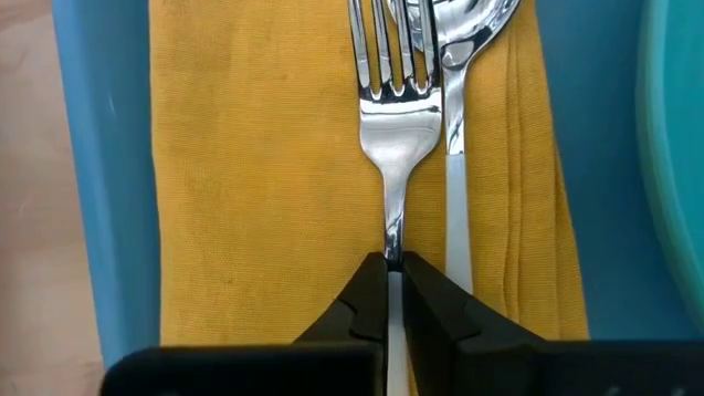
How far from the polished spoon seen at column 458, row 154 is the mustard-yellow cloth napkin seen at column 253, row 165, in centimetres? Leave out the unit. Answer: 6.1
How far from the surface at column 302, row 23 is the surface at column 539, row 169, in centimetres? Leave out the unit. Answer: 8.1
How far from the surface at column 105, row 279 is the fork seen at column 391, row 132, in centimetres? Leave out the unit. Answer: 10.5
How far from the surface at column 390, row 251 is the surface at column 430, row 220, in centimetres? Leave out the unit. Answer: 1.4
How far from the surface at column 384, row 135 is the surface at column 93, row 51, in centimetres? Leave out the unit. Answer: 10.1
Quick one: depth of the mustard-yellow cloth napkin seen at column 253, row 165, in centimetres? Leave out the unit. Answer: 10.9
